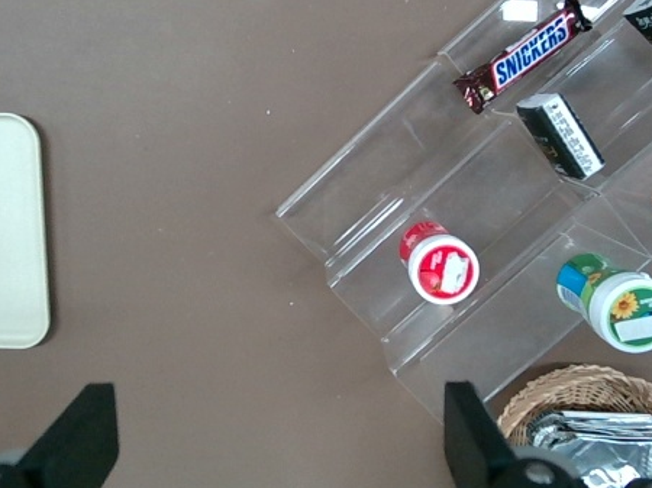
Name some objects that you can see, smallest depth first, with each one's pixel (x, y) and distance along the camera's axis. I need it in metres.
- red white round container: [442, 268], 0.407 m
- chocolate bar: [552, 123], 0.436 m

